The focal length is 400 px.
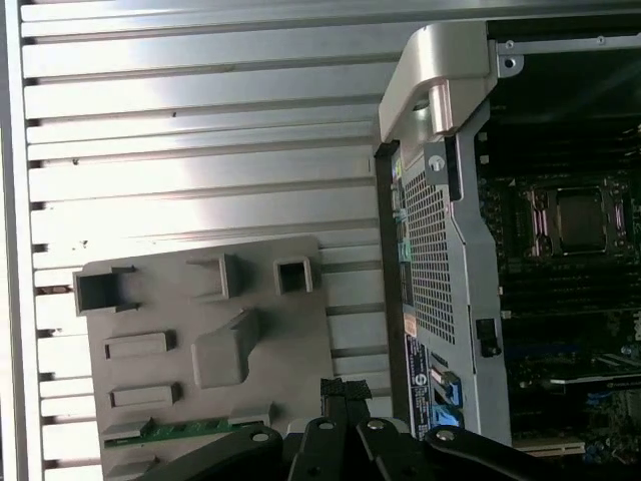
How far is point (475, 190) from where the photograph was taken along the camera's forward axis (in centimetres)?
22.2

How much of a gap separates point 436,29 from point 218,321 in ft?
0.93

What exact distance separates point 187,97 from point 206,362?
26.3cm

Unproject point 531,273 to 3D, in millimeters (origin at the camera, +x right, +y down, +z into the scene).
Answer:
(191, 24, 355)

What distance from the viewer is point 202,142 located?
0.37m

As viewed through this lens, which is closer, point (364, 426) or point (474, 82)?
point (364, 426)

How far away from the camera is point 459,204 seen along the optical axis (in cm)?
22.0

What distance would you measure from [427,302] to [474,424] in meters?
0.09

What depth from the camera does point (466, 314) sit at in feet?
0.68

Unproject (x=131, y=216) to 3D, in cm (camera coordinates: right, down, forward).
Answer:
(-17.5, -2.8, 37.0)

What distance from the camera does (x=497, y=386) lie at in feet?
0.66

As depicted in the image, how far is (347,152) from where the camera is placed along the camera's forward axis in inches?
14.80

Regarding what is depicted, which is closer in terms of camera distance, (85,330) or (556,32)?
(556,32)

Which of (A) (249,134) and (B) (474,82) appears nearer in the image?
(B) (474,82)

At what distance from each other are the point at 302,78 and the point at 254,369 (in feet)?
0.90

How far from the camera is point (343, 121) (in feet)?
1.24

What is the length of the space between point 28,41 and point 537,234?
51.0 centimetres

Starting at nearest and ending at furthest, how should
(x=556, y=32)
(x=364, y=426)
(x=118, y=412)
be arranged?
(x=364, y=426) < (x=556, y=32) < (x=118, y=412)

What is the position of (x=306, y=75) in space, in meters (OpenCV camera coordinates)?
(-0.011, -0.163, 0.377)

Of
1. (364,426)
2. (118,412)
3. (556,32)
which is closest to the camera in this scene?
(364,426)

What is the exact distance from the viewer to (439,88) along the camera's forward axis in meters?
0.21

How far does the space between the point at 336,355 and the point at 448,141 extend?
0.739 feet

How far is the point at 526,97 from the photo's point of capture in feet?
0.98
